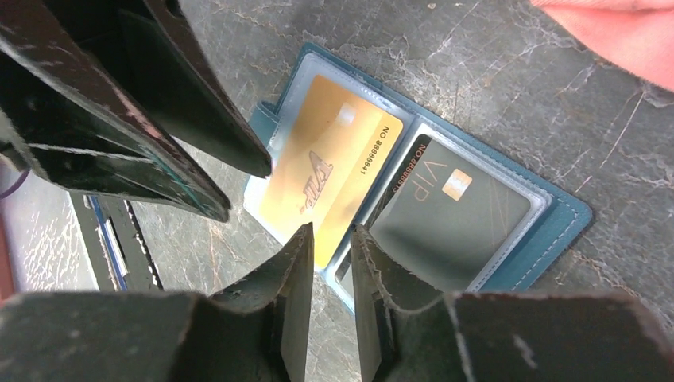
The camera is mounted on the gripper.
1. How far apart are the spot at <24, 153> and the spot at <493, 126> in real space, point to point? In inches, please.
7 in
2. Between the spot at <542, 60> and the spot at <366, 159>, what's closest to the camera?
the spot at <542, 60>
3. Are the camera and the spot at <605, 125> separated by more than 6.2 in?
no
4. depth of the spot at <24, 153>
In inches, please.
5 in
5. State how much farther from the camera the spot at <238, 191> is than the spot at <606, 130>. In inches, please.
5 in
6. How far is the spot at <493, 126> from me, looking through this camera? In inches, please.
5 in
